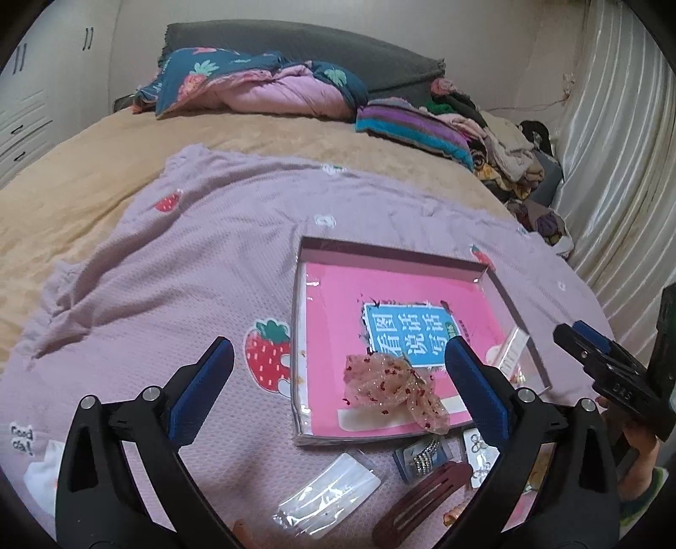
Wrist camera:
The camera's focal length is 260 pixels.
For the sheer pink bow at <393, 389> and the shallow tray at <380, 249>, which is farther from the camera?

The shallow tray is more distant.

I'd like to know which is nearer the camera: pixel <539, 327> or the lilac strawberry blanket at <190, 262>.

Going with the lilac strawberry blanket at <190, 262>.

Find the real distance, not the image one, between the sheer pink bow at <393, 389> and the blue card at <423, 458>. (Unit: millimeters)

They're about 75 millimeters apart.

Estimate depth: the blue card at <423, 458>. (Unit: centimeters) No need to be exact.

It's about 16 centimeters away.

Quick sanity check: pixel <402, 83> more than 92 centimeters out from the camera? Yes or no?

Yes.

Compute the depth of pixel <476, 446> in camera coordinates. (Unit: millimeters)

Pixel <476, 446> sits about 177 millimeters away.

